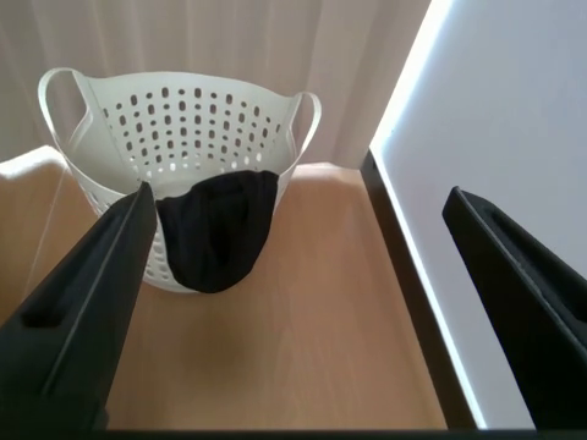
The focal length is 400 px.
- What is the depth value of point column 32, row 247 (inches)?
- 33.3 in
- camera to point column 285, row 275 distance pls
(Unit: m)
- 0.909 m
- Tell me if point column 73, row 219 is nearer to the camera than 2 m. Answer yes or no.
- yes
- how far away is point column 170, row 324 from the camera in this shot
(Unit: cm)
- 79.0 cm
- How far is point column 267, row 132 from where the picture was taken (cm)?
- 83.8 cm
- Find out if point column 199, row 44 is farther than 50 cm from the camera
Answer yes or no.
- yes
